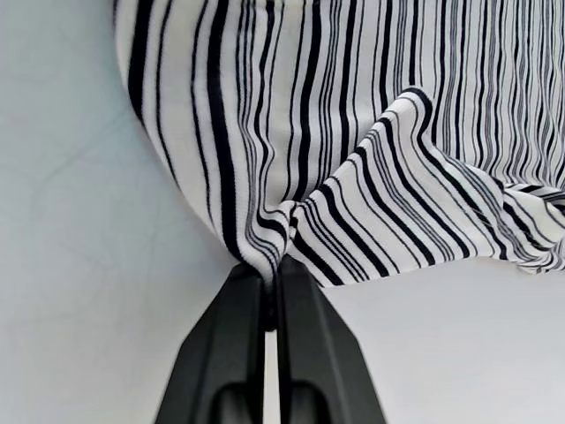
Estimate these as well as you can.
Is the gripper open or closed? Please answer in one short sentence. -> The gripper is closed, with its fingertips together.
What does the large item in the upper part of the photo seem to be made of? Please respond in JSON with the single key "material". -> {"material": "fabric"}
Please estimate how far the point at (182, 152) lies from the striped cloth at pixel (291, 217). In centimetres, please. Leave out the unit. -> 4.2
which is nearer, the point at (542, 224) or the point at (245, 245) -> point at (245, 245)
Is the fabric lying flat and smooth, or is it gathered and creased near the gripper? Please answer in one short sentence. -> The fabric is gathered and creased near the gripper.
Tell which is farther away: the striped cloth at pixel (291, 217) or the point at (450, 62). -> point at (450, 62)
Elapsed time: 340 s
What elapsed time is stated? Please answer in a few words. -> 340 seconds
